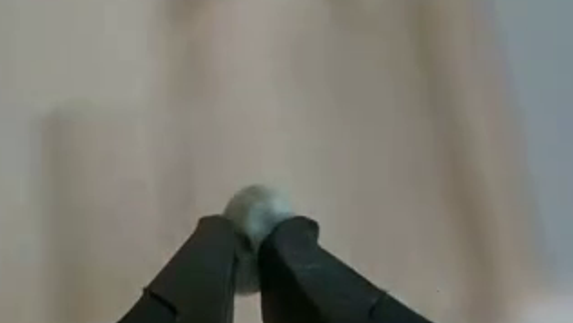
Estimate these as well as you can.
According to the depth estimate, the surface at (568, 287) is 27.0 centimetres from the camera.
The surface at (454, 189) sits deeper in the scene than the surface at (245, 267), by 15.7 centimetres.
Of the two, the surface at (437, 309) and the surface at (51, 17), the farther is the surface at (437, 309).
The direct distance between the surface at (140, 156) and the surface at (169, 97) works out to 2.5 centimetres.
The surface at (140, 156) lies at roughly 20.6 centimetres from the camera.
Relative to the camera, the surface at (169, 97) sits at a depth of 21.4 centimetres.
